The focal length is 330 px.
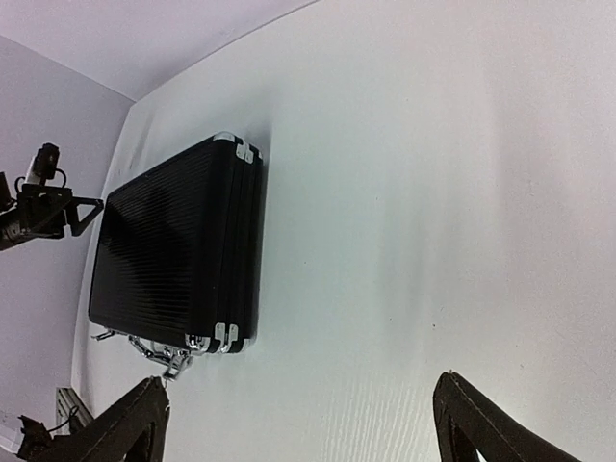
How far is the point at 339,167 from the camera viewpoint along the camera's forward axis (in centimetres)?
28.8

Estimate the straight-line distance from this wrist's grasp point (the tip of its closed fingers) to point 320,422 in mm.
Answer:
174

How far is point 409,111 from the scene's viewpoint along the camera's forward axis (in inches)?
10.15

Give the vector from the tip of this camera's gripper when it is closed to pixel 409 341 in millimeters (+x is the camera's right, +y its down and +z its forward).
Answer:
(76, 24, 120)

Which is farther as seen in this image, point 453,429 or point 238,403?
point 238,403

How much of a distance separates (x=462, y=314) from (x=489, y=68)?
0.20 metres

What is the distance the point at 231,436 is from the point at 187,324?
132 mm

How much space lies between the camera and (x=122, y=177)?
62.0 cm

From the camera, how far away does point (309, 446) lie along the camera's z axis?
233 millimetres

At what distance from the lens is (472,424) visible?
0.07 meters

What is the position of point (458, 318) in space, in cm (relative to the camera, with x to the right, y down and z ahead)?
(10.4, 5.7, 19.7)

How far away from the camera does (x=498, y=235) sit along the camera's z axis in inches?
7.63

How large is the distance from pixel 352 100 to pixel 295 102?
75 millimetres

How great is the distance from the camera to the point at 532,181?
0.18 meters

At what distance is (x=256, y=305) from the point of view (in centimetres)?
30.6

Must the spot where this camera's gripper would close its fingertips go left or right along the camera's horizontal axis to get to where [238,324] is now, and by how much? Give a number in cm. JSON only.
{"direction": "left", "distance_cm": 5.4}

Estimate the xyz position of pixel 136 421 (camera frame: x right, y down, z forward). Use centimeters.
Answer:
(-4.5, 5.2, 7.3)

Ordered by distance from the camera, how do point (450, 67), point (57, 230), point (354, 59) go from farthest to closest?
point (57, 230) → point (354, 59) → point (450, 67)

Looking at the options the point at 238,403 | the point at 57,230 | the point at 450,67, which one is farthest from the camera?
the point at 57,230

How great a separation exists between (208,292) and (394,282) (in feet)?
0.50

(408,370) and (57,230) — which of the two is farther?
(57,230)

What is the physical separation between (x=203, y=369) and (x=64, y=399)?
54.8cm

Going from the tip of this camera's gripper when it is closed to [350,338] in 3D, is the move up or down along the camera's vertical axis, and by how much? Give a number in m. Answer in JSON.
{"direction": "down", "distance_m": 0.029}

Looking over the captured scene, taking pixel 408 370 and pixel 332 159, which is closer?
pixel 408 370

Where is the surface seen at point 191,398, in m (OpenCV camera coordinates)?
(-0.125, 0.190, 0.330)

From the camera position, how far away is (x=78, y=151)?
639mm

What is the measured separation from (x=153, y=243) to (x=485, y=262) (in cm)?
30.7
